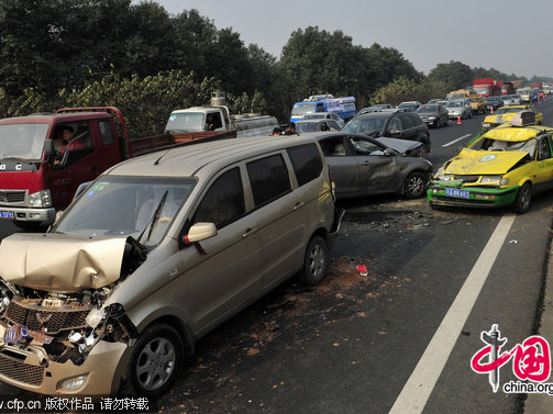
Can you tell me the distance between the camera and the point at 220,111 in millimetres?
15939

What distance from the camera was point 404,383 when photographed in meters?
3.95

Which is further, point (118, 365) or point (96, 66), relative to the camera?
point (96, 66)

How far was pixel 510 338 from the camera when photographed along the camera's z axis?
15.0 feet

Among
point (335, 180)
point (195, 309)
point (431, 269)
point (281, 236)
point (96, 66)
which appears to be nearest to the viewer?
point (195, 309)

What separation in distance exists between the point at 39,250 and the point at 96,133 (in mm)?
5794

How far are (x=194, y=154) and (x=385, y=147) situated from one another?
611 centimetres

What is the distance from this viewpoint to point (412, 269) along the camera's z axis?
6.55 metres

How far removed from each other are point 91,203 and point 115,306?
1.59 meters

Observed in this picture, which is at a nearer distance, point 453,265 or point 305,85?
point 453,265

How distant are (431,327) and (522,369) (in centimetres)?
99

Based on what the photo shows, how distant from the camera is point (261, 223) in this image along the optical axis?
5040 millimetres

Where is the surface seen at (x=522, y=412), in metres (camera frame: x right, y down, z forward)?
(1.81, 1.51, 3.53)

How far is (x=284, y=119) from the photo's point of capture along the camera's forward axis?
4553 centimetres

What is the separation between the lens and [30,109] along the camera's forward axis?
1922cm

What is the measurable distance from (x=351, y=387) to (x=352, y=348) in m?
0.63

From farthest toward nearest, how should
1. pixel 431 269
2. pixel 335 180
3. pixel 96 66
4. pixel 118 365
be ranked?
pixel 96 66 → pixel 335 180 → pixel 431 269 → pixel 118 365

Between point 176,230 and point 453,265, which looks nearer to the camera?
point 176,230

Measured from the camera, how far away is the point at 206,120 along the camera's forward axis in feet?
50.1

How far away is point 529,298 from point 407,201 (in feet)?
17.8

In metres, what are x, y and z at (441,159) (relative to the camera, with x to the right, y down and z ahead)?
(5.63, -1.61, 16.46)

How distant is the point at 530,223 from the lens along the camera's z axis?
8.41 m

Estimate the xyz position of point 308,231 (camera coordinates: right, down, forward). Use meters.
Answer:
(0.39, 0.29, 5.92)
